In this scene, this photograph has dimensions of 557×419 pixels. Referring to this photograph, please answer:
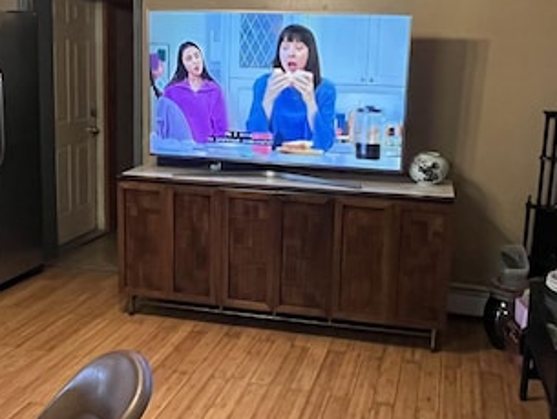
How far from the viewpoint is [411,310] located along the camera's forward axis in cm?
368

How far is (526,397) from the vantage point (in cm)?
326

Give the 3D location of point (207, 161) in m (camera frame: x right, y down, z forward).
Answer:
(-0.45, -0.30, 4.19)

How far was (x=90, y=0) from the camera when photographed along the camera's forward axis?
204 inches

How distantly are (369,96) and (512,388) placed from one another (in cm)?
167

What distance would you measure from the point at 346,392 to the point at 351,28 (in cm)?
191

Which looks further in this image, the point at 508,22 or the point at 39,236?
the point at 39,236

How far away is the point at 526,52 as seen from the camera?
12.6 ft

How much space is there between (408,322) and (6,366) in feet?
6.84

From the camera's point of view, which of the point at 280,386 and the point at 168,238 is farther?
the point at 168,238

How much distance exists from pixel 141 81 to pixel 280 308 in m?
1.79

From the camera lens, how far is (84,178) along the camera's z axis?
5.45 m

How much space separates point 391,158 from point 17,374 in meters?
2.26

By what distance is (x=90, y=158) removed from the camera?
549 centimetres

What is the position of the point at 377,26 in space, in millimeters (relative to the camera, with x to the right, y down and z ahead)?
(542, -1008, 3654)

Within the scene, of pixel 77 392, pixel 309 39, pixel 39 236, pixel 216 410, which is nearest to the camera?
pixel 77 392

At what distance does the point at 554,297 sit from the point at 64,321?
2.66 m

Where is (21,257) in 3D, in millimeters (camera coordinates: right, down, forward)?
(-1726, 313, 4518)

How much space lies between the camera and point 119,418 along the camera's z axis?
1.46 meters

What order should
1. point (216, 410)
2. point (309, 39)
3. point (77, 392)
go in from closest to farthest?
point (77, 392)
point (216, 410)
point (309, 39)

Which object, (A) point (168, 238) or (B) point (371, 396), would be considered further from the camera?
(A) point (168, 238)

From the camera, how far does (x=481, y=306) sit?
13.7 feet

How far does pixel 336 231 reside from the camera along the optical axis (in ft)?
12.1
